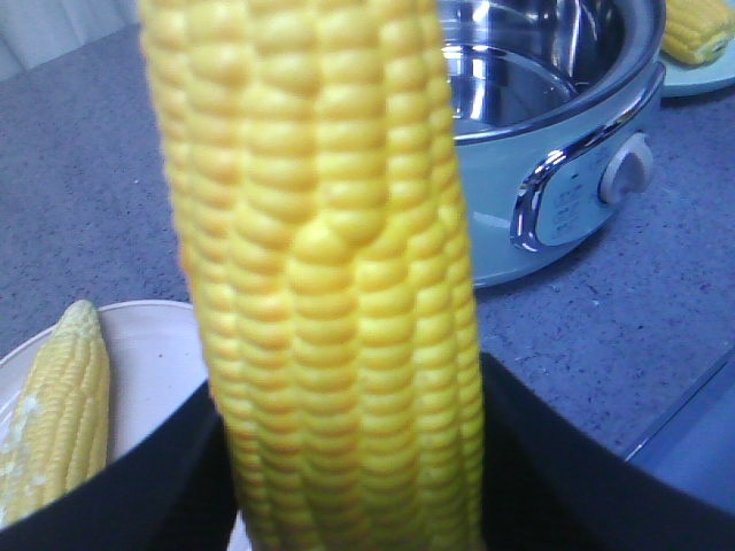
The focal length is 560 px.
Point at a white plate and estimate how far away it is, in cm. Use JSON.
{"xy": [710, 77], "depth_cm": 43.0}
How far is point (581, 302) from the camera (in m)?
0.34
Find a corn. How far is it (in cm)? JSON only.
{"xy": [304, 111], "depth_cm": 7.0}
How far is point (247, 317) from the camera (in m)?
0.08
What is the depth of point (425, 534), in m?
0.09
